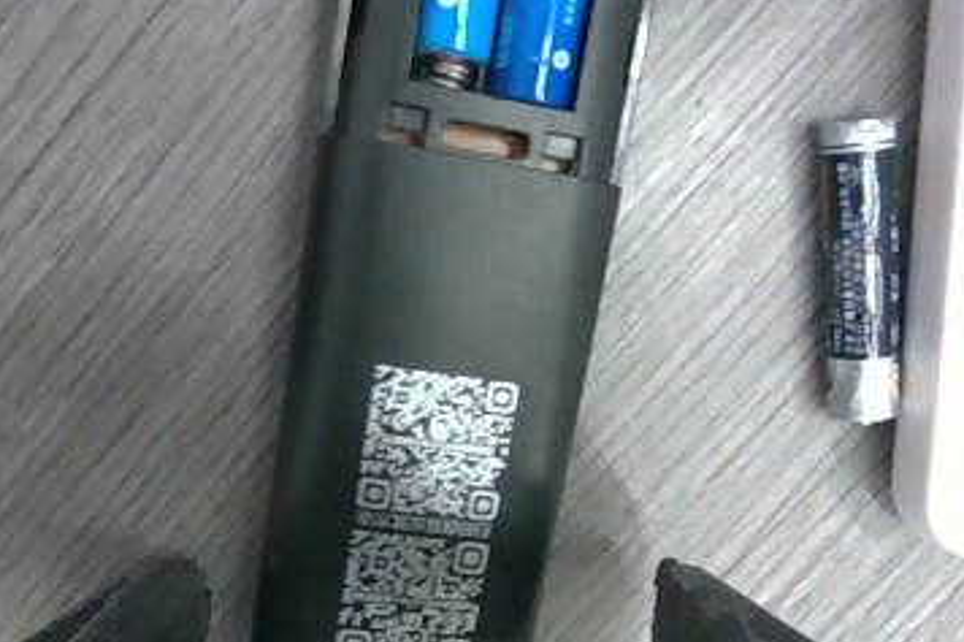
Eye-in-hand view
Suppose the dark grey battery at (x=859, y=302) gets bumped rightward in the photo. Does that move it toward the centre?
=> no
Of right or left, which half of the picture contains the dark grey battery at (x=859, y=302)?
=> right
